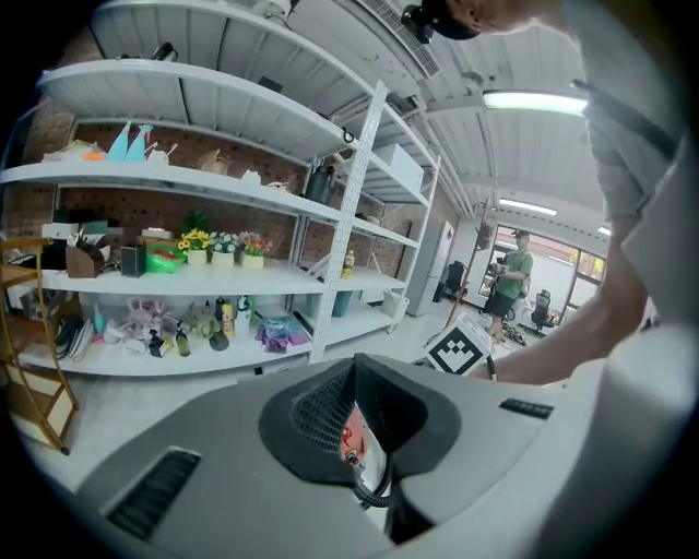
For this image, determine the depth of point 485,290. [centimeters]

Around 443cm

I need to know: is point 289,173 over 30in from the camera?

Yes

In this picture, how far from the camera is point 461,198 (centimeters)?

Around 330cm

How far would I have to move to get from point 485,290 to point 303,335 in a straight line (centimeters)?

Around 565cm

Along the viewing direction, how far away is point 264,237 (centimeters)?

Around 125cm

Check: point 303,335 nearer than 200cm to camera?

Yes

